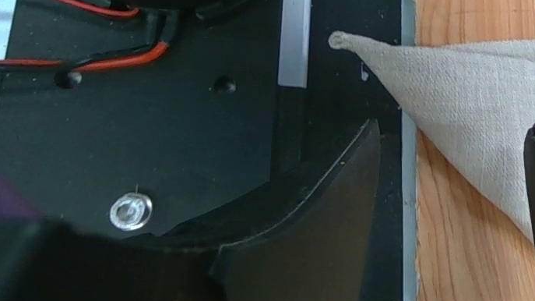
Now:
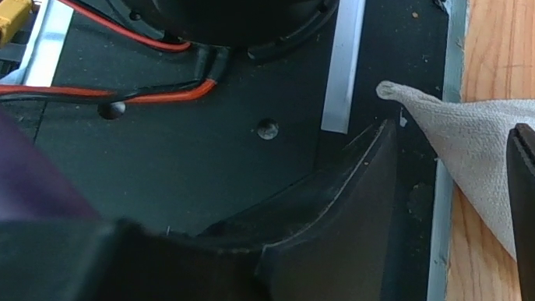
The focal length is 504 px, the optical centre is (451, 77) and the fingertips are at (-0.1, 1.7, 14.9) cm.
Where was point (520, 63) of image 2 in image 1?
[472, 8]
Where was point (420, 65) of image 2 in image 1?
[377, 20]
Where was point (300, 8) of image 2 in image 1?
out of view
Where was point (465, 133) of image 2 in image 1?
[422, 76]
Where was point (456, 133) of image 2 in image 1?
[412, 77]
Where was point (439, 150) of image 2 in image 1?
[398, 95]
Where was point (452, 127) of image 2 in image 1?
[407, 72]
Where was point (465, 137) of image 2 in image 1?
[421, 80]
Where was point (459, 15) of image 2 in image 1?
out of view
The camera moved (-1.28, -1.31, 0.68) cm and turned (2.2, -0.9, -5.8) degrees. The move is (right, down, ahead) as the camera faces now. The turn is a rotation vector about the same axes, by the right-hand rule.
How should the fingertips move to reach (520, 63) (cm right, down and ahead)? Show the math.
Same point in image 1: (472, 8)
Lens distortion: small
With the camera's turn undone = (472, 8) rotated by (-2.2, 0.9, 5.8) degrees = (486, 30)
Disparity in x = 486 - 520 = -34 px
Pixels from centre = 486 - 451 = 35 px
Depth = (focal length * move right - pixels from centre * move ahead) / disparity = (504 * (-1.28) - 35 * 0.68) / (-34) = (-645.12 - 23.8) / (-34) = -668.92 / (-34) = 19.7 cm
Right of the camera = (x - centre x) * depth / focal length = (520 - 451) * 19.7 / 504 = 2.7 cm
Down from the camera = (y - centre y) * depth / focal length = (63 - 77) * 19.7 / 504 = -0.5 cm
From the fingertips = (right, down, depth) - fingertips = (2.7, -0.5, 19.7) - (-0.1, 1.7, 14.9) = (2.8, -2.2, 4.8) cm
If I closed now, would that point be between the fingertips? no
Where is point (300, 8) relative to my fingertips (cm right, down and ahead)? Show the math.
Same point in image 1: out of view, so can't triangulate
Depth ≈ 13.4 cm
Right of the camera = (x - centre x) * depth / focal length = (300 - 451) * 13.4 / 504 = -4.0 cm
Down from the camera = (y - centre y) * depth / focal length = (8 - 77) * 13.4 / 504 = -1.8 cm
From the fingertips = (right, down, depth) - fingertips = (-4.0, -1.8, 13.4) - (-0.1, 1.7, 14.9) = (-3.9, -3.5, -1.5) cm
If I closed now, would that point be between the fingertips? no
